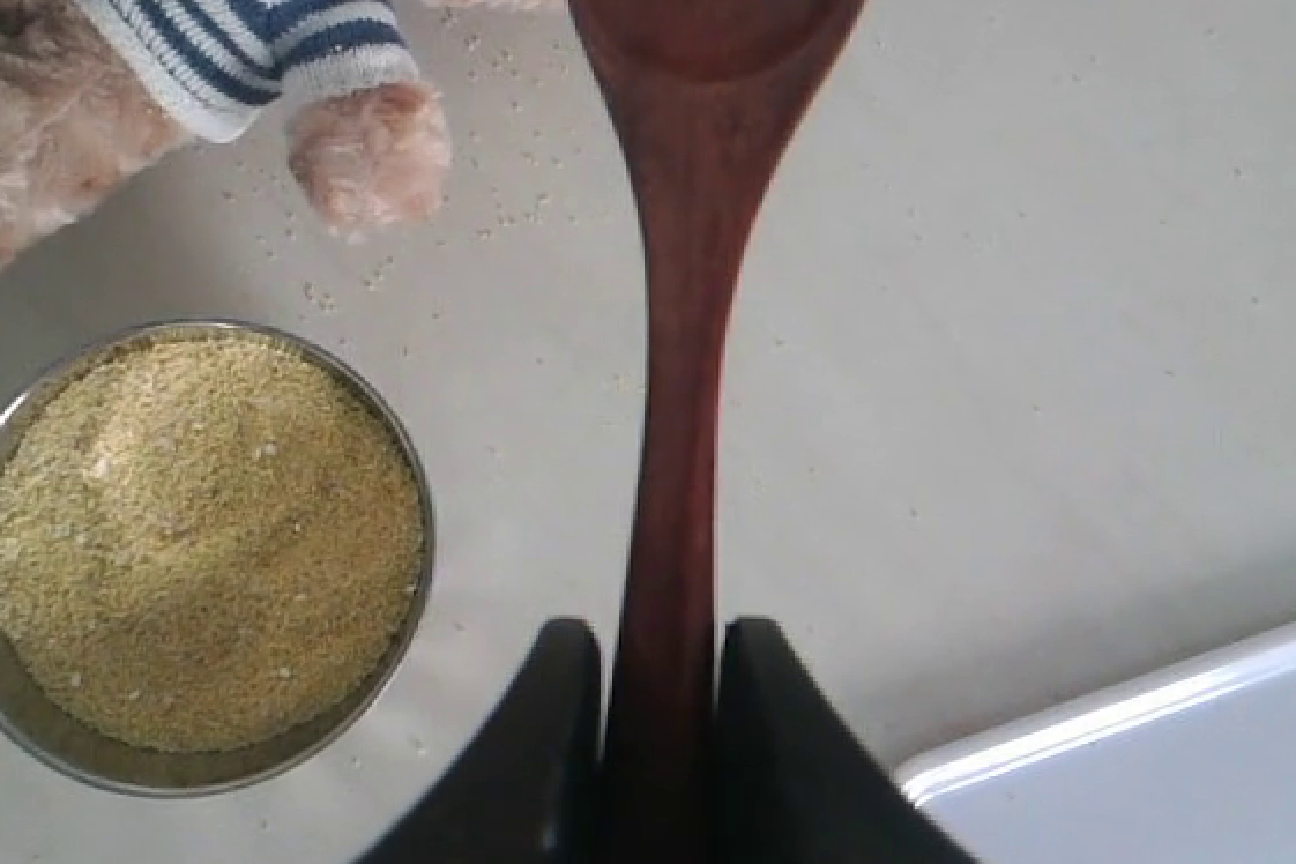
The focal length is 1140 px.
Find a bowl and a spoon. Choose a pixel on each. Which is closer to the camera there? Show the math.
Bowl: pixel (102, 761), depth ≈ 32.9 cm
Spoon: pixel (712, 3), depth ≈ 11.4 cm
Compare the depths: 11.4 < 32.9
Closer: spoon
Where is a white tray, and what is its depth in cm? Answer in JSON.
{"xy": [1207, 816], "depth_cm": 41.5}
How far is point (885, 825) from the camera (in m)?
0.081
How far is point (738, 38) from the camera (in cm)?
11.4
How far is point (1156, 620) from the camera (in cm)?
42.4
